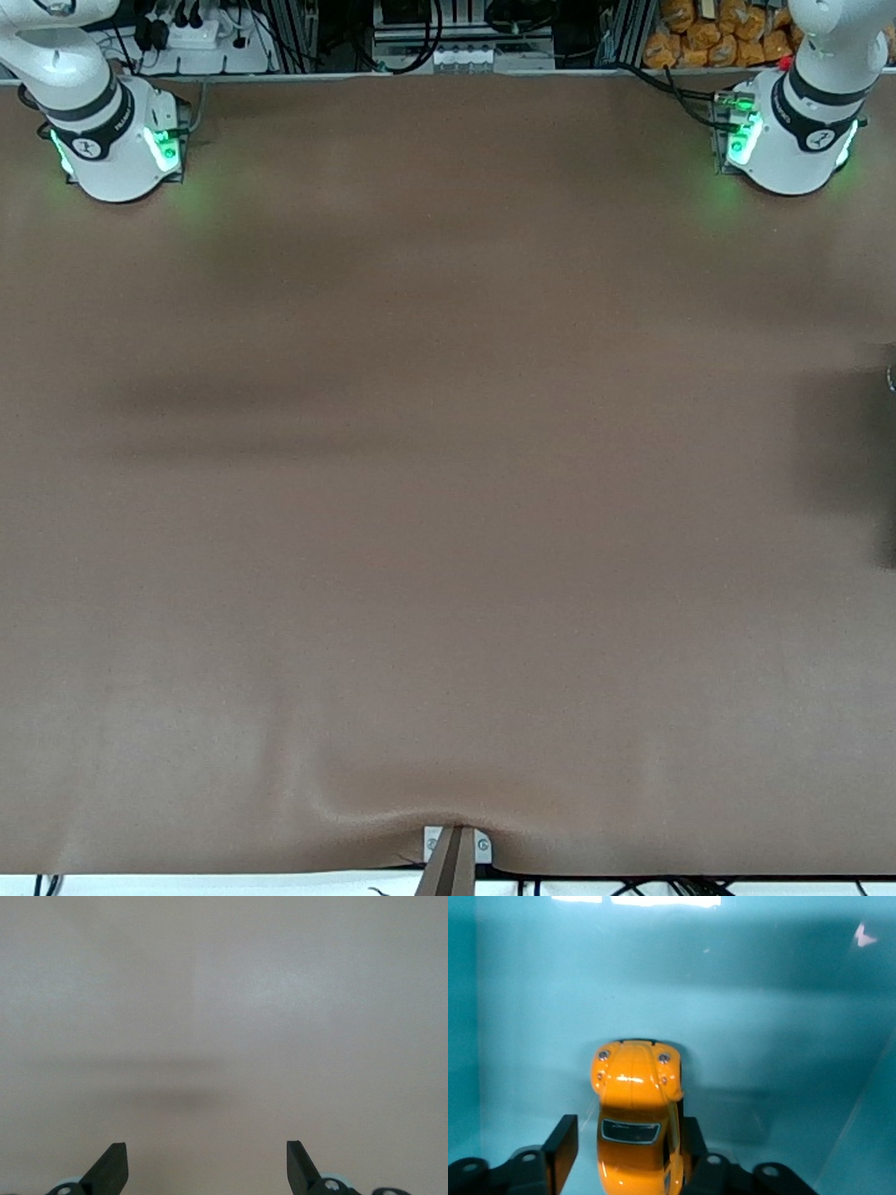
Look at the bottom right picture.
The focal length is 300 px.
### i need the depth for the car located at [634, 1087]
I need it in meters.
0.145 m.

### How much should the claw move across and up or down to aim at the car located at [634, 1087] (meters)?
Right by 0.004 m, then up by 0.035 m.

